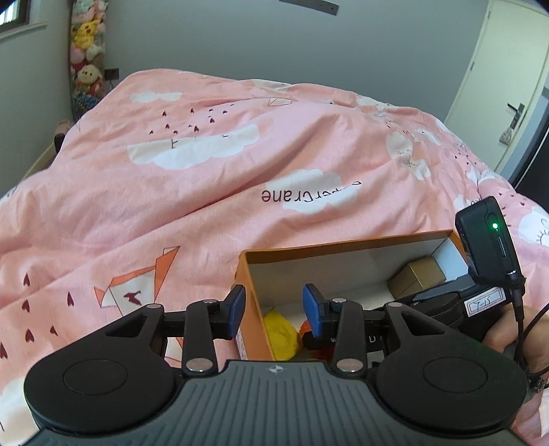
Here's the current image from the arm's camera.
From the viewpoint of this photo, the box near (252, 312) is 17 cm away.
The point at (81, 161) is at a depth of 29 cm.
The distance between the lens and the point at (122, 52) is 123 cm.
